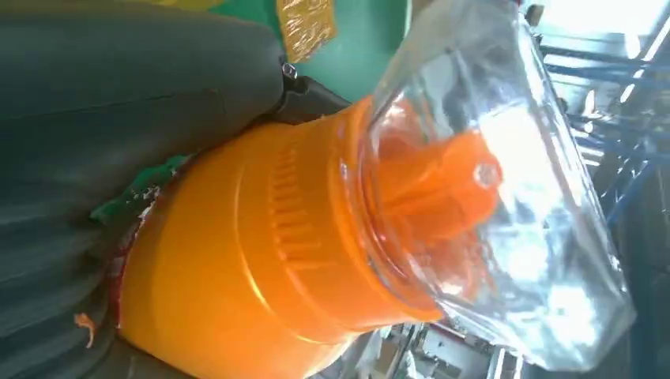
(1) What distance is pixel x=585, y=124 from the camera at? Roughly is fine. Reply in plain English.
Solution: Depth: 9 feet.
